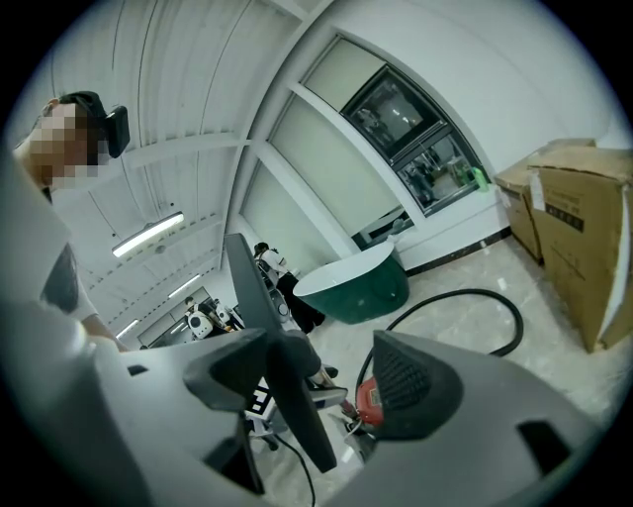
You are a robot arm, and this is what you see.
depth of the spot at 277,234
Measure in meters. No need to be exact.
2.57 meters
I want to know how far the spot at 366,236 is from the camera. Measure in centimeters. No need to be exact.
212 centimeters
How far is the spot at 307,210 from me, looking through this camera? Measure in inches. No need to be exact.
72 inches
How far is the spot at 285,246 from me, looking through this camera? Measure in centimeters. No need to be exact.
261 centimeters
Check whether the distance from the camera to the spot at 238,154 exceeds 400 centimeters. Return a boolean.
False
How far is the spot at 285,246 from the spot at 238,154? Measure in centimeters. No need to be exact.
163 centimeters
